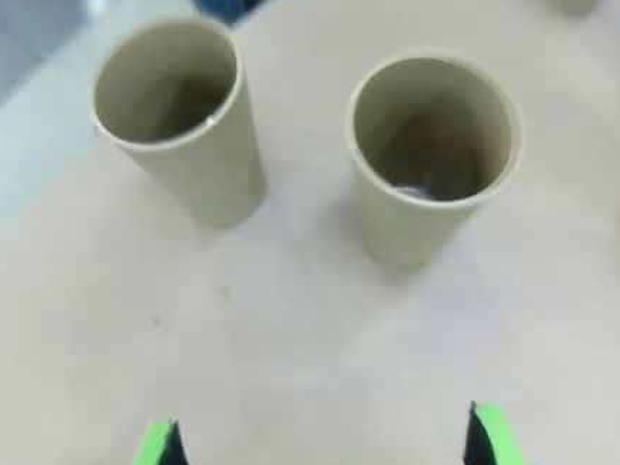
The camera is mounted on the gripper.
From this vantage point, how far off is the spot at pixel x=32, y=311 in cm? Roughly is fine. 40 cm
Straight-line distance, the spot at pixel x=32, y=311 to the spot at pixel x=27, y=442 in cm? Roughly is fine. 12 cm
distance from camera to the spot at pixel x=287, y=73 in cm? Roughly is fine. 45 cm
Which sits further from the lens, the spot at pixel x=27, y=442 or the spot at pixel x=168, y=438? The spot at pixel x=27, y=442
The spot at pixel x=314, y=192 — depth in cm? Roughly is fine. 41 cm
